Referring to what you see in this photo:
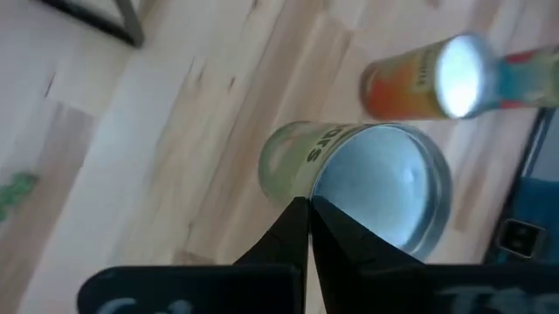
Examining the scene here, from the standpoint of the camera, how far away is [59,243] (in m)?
0.219

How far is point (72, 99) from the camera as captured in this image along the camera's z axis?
214 mm

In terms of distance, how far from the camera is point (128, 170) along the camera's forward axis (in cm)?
23.2

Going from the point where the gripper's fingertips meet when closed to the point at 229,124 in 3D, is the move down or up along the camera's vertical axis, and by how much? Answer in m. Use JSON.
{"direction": "up", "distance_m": 0.052}

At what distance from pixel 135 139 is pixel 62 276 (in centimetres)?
12.3

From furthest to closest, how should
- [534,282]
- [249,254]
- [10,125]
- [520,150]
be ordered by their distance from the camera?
[520,150], [10,125], [249,254], [534,282]

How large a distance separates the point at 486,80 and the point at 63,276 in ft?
1.235

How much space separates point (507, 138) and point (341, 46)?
0.290 metres

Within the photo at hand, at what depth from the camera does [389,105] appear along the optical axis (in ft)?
0.882

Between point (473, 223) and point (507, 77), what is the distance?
0.247 m

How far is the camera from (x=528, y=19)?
1.276 feet

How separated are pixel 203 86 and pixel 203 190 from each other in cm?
9.2

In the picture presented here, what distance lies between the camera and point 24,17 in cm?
19.9

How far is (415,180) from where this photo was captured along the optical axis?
13.4 centimetres

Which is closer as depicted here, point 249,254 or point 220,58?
point 249,254

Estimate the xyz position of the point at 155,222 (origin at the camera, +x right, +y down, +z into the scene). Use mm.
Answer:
(-109, 54, 243)

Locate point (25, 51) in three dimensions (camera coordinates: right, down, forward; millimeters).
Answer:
(-184, -78, 201)

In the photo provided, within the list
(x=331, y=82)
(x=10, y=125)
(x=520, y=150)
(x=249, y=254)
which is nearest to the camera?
(x=249, y=254)

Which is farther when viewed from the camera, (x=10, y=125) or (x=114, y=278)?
(x=10, y=125)

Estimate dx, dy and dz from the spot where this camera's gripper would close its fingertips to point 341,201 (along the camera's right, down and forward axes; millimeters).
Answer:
(16, 0, 17)

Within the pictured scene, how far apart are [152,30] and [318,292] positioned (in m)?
0.301

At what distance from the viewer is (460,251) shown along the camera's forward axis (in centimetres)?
38.2

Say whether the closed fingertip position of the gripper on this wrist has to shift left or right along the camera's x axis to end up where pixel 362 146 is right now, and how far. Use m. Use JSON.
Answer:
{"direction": "right", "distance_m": 0.026}

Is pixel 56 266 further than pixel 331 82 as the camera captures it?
No

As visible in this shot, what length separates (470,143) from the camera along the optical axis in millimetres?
370

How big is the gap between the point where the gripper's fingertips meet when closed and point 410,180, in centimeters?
5.6

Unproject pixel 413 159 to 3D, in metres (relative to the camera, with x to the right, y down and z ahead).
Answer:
(0.062, 0.000, 0.133)
